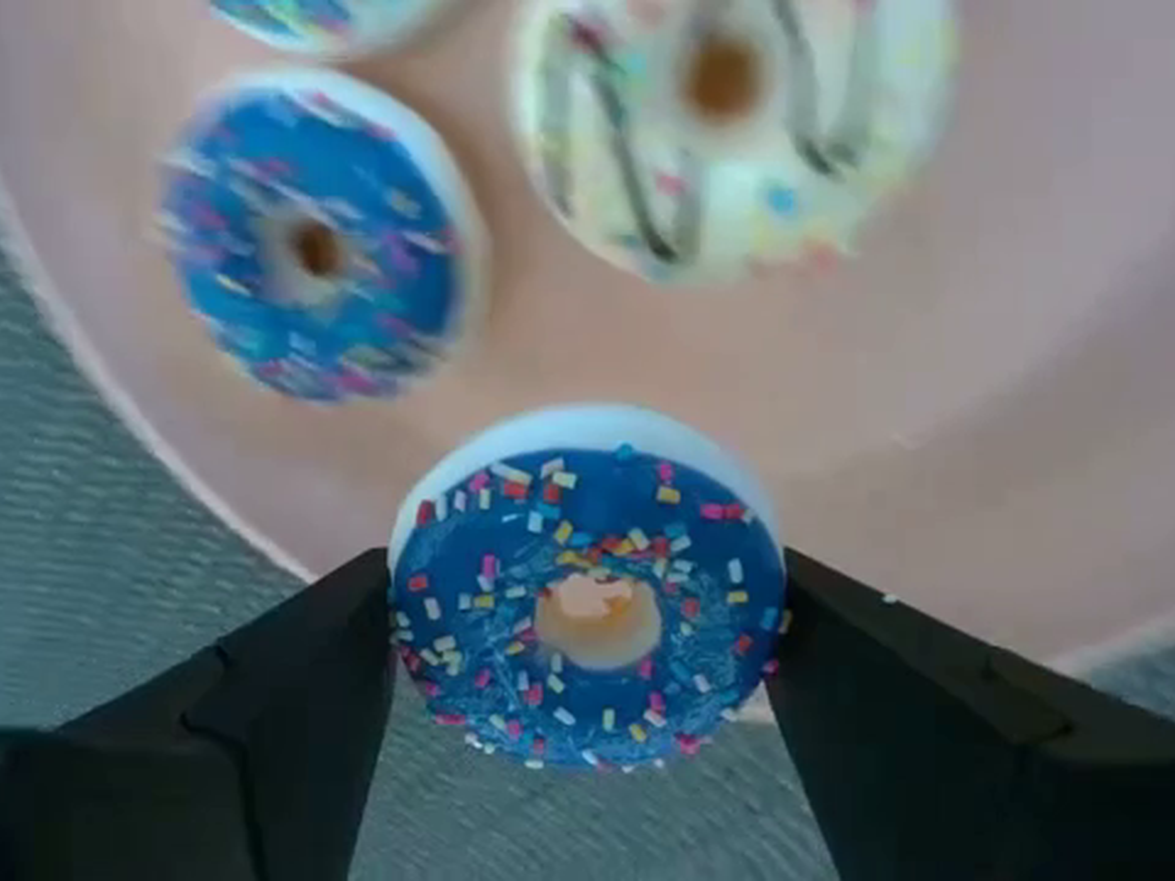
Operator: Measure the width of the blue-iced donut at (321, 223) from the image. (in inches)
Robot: About 1.8 inches
